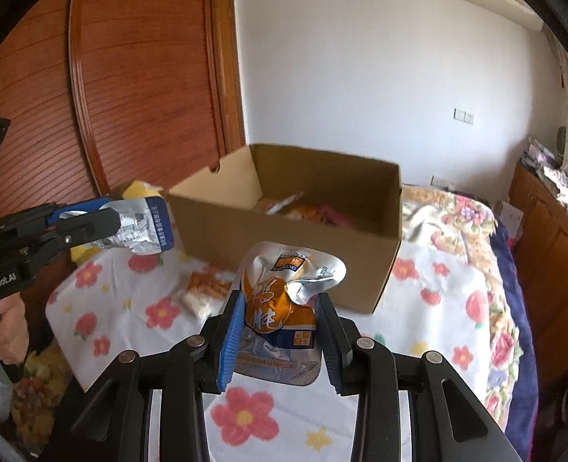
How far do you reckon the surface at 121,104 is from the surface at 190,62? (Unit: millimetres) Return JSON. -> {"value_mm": 396}
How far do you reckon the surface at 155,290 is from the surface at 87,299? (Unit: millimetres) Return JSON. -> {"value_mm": 140}
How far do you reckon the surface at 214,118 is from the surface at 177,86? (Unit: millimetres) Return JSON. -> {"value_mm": 287}
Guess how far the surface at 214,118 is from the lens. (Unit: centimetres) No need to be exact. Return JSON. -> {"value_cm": 106}
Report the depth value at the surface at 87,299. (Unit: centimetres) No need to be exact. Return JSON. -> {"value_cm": 28}
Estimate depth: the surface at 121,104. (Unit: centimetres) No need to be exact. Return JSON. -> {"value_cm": 60}
